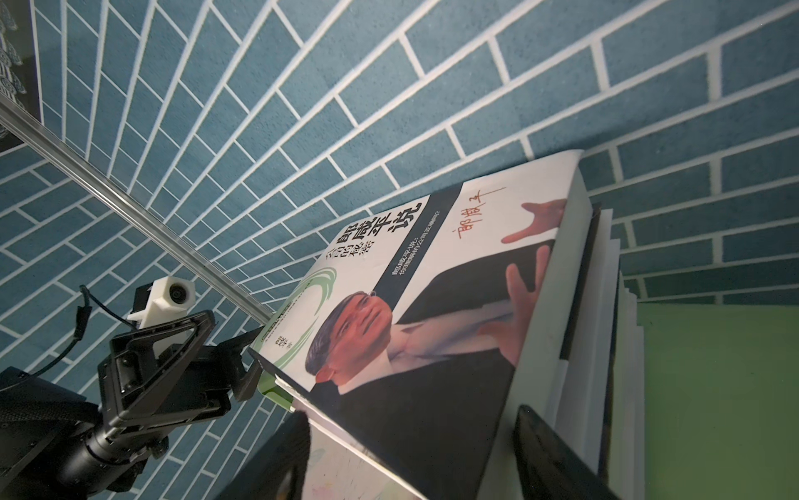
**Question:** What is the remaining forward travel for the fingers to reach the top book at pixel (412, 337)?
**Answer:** about 54 millimetres

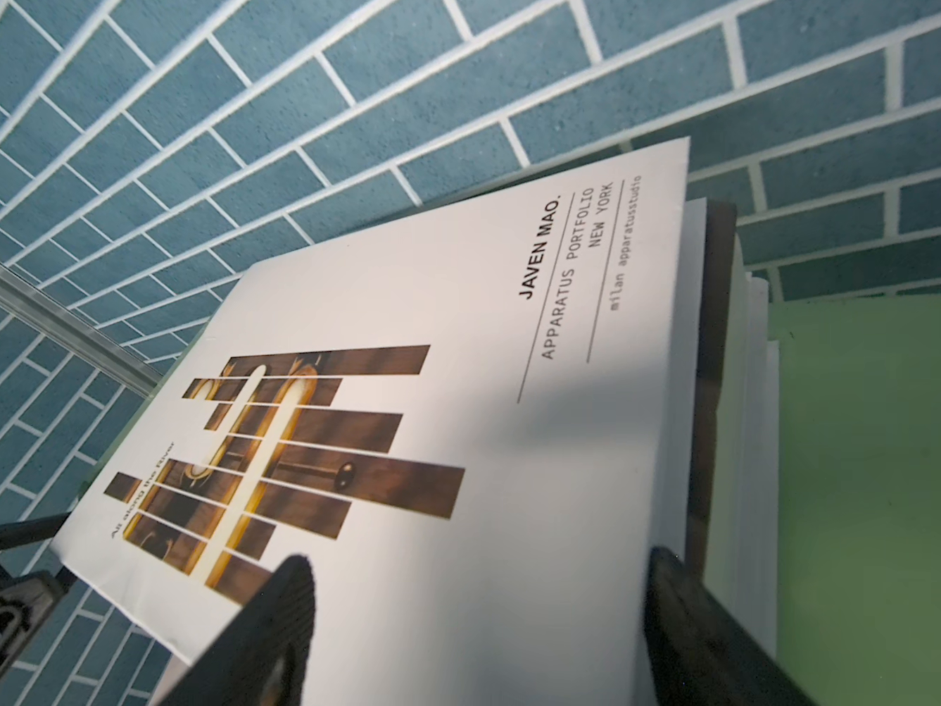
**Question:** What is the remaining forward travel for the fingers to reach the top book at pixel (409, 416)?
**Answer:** about 58 millimetres

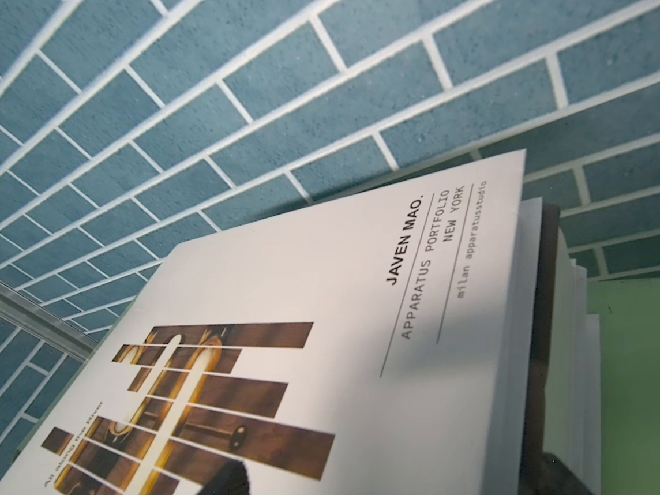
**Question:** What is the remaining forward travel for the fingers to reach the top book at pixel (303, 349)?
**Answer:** about 61 millimetres

